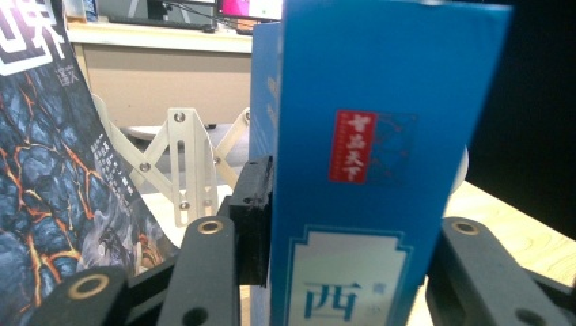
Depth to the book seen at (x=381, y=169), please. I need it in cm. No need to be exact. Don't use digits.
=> Six centimetres.
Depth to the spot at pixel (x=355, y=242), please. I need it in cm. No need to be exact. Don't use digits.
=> Seven centimetres.
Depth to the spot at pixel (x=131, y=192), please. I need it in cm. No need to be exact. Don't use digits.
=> Twenty-five centimetres.
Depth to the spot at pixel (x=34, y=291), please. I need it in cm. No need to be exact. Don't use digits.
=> Twelve centimetres.
